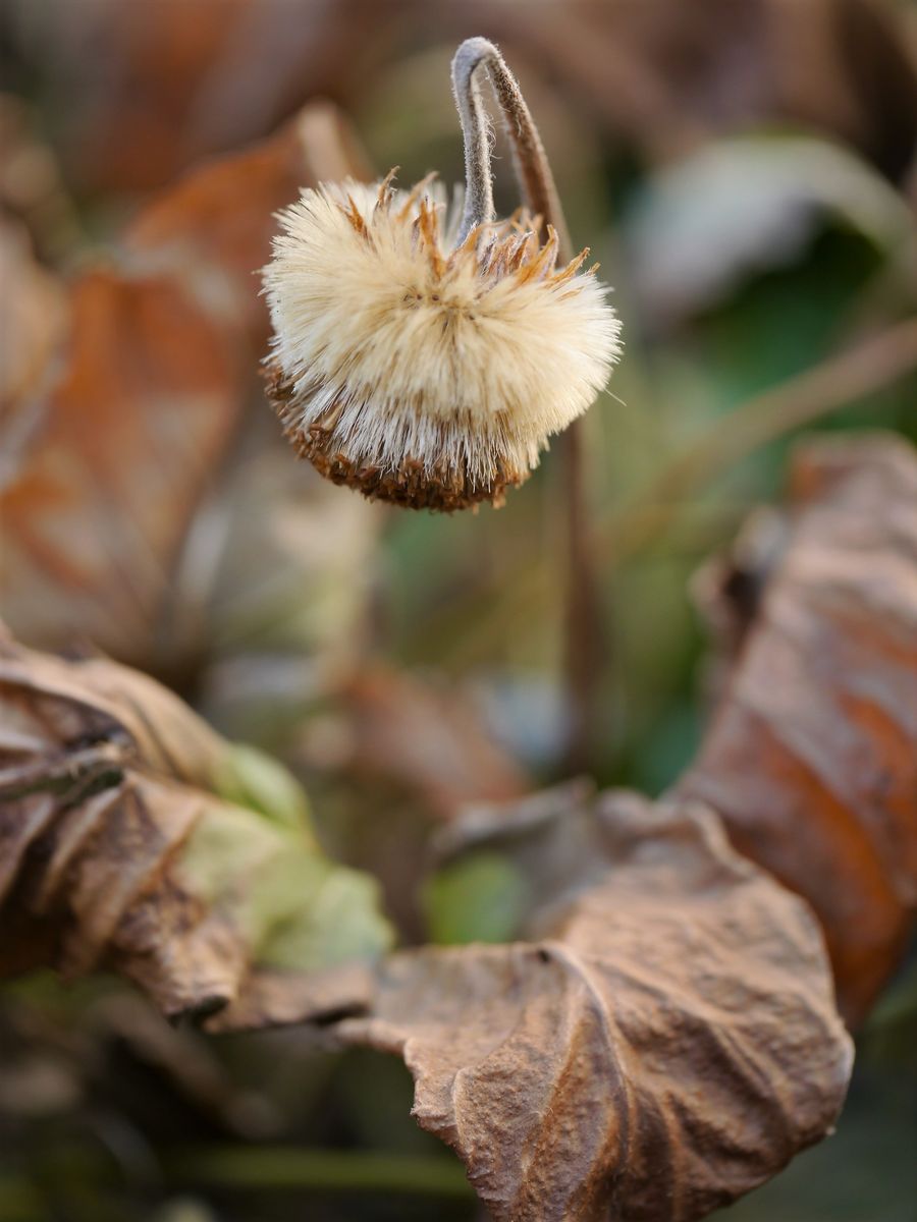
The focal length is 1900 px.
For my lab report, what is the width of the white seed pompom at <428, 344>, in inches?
0.9 inches
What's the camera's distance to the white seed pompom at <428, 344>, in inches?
5.0 inches
